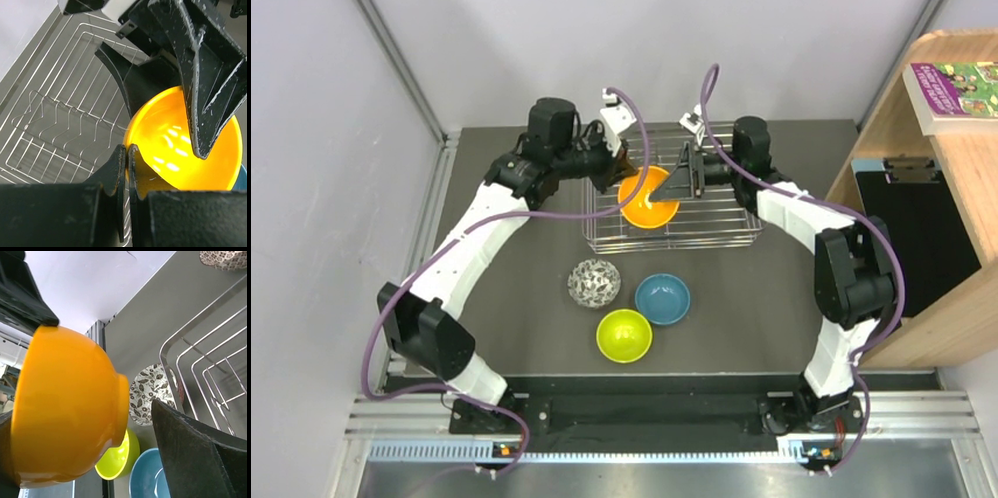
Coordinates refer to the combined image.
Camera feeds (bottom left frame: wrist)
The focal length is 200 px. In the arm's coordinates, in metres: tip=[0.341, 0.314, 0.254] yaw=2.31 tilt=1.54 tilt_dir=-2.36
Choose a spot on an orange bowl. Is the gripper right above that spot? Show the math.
Orange bowl: pixel (63, 426)
Spot straight below the gripper: (234, 458)
Error right in the picture: about 0.022 m (as if seen from straight overhead; perspective puts the point's pixel left of the landing spot)
Error up in the picture: about -0.035 m (as if seen from straight overhead; perspective puts the point's pixel above the landing spot)
Picture right, in the arm's axes = (cos(yaw), sin(yaw)) = (cos(2.31), sin(2.31)) = (-0.674, 0.739)
Picture up, in the arm's axes = (-sin(yaw), cos(yaw)) = (-0.739, -0.674)
Move = error right * picture right + error up * picture up = 0.022 * (-0.674, 0.739) + (-0.035) * (-0.739, -0.674) = (0.011, 0.040) m
Goal = tip + move = (0.341, 0.314) + (0.011, 0.040) = (0.352, 0.354) m
Distance to move = sqrt(0.011^2 + 0.040^2) = 0.041 m
Lined up (within 0.02 m)? 0.041 >= 0.02, so no
